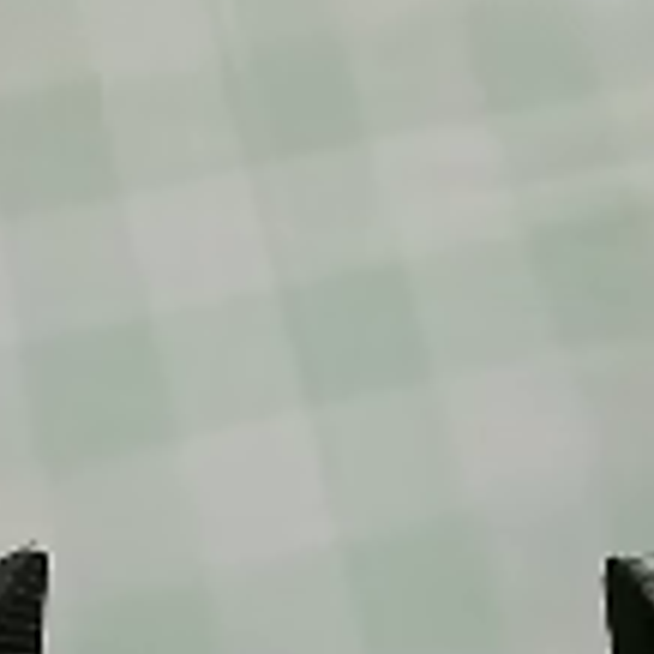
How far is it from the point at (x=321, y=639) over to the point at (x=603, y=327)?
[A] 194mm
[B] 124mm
B
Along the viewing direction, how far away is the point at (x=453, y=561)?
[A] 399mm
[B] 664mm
A
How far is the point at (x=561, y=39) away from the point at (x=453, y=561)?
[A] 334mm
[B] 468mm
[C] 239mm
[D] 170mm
D
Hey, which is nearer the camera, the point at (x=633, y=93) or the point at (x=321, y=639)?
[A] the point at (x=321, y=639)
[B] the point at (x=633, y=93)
A
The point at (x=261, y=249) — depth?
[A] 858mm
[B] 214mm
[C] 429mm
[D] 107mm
C
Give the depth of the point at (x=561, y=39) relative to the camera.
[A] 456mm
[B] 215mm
A
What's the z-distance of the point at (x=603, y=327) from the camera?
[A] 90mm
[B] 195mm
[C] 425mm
C
